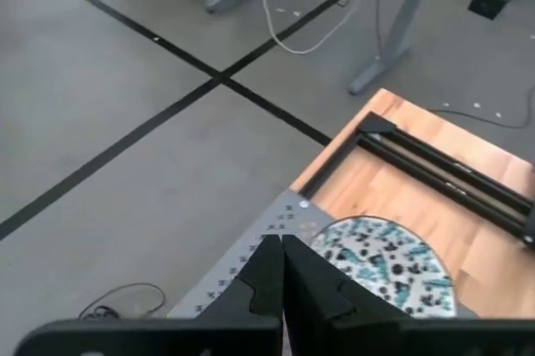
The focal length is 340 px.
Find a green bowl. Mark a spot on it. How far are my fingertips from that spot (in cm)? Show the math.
Where the fingertips would meet: pixel (283, 254), depth ≈ 11.0 cm
Green bowl: pixel (388, 264), depth ≈ 29.9 cm
Forward = object depth − fingertip depth = 29.9 − 11.0 = 18.9 cm
Right of the fingertips ≈ 10.9 cm
Down from the fingertips ≈ 4.2 cm
Distance = √(forward² + right² + down²) = √(18.9² + 10.9² + 4.2²) = 22.2 cm
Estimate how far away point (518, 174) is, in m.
0.640
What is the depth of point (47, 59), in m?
2.006
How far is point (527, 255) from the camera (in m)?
0.550
